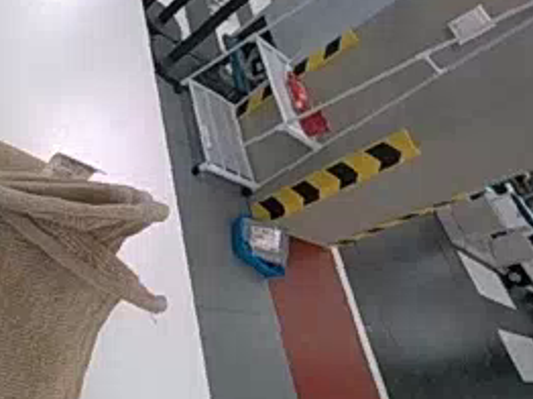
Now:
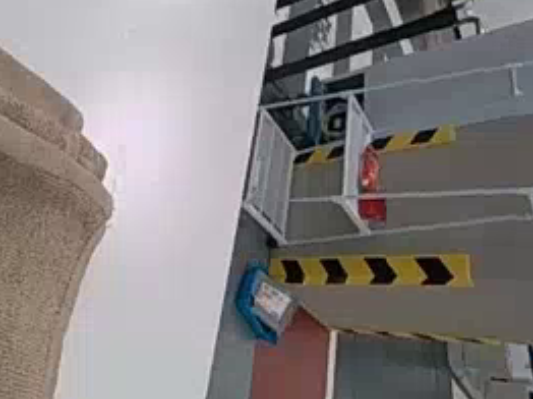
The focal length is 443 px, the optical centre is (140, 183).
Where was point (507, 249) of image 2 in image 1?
[433, 111]
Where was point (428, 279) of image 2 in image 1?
[383, 164]
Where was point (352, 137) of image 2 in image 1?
[273, 72]
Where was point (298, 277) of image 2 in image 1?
[279, 210]
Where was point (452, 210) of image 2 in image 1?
[379, 98]
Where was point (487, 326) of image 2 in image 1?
[450, 184]
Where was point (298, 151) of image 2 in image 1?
[235, 104]
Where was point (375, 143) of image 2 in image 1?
[296, 69]
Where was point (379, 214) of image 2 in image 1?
[321, 127]
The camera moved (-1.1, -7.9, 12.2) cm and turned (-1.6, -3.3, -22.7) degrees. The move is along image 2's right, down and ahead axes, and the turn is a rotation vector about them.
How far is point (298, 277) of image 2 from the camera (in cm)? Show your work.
In image 1: (279, 210)
Lens distortion: small
Corrected for the turn = (279, 210) rotated by (1.6, 3.3, 22.7) degrees = (287, 256)
Shift in y = 256 - 277 = -21 px
Pixels from centre = 256 - 183 = 73 px
Depth = (focal length * move down - pixels from centre * move ahead) / shift = (443 * (-7.9) - 73 * 12.2) / (-21) = (-3499.7 - 890.6) / (-21) = -4390.3 / (-21) = 209.1 cm
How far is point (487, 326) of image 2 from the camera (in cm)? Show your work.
In image 1: (450, 184)
Lens distortion: small
Corrected for the turn = (450, 184) rotated by (1.6, 3.3, 22.7) degrees = (464, 301)
Shift in y = 301 - 326 = -25 px
Pixels from centre = 301 - 183 = 118 px
Depth = (focal length * move down - pixels from centre * move ahead) / shift = (443 * (-7.9) - 118 * 12.2) / (-25) = (-3499.7 - 1439.6) / (-25) = -4939.3 / (-25) = 197.6 cm
